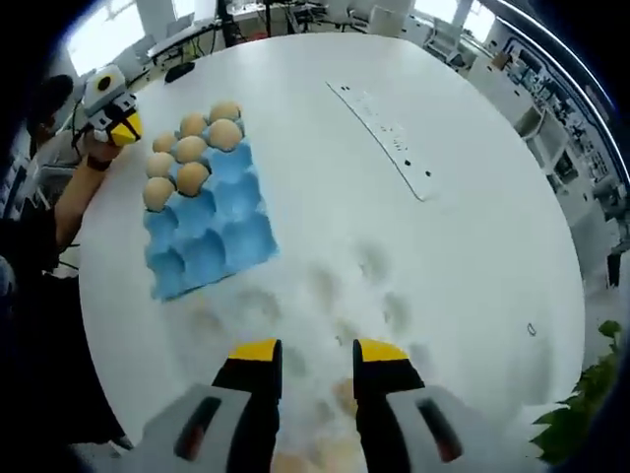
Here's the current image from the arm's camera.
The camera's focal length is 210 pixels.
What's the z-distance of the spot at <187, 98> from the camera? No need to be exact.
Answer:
Looks like 0.30 metres.
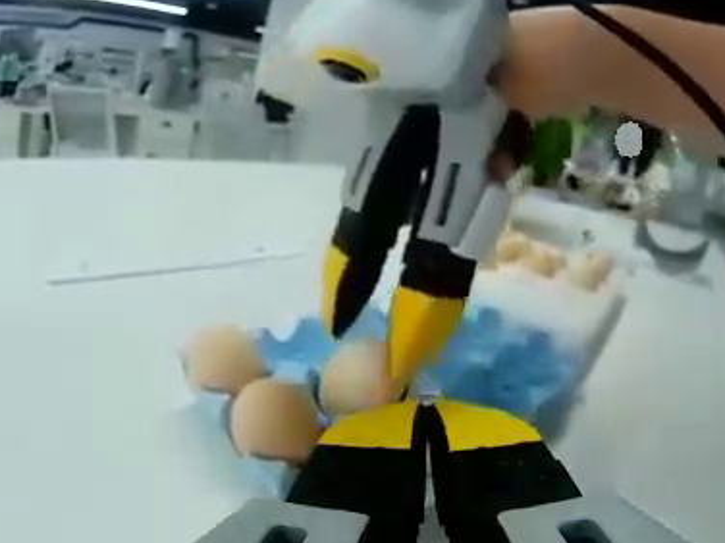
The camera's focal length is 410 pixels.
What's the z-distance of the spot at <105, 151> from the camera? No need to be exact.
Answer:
Looks like 1.66 metres.
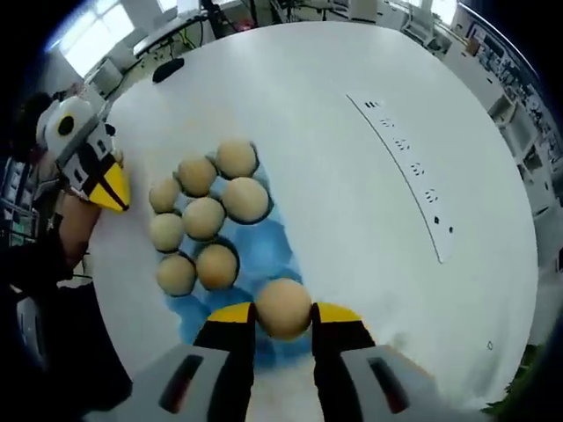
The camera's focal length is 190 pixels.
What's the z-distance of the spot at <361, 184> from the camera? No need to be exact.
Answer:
Looks like 0.17 metres.
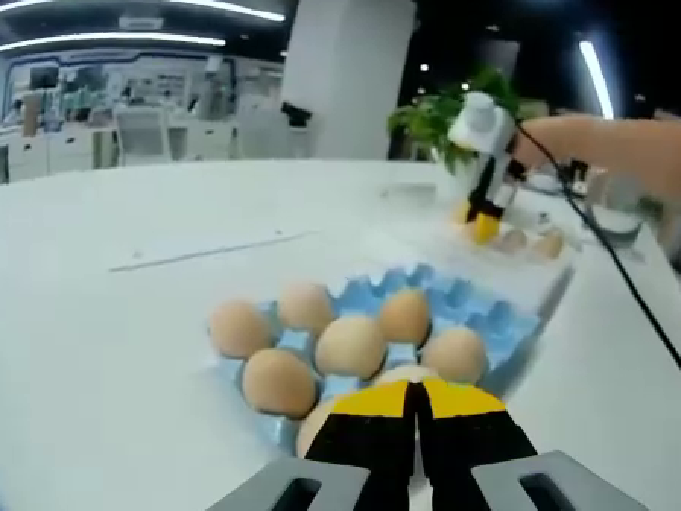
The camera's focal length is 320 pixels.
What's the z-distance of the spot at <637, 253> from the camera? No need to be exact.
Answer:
Looks like 0.59 metres.
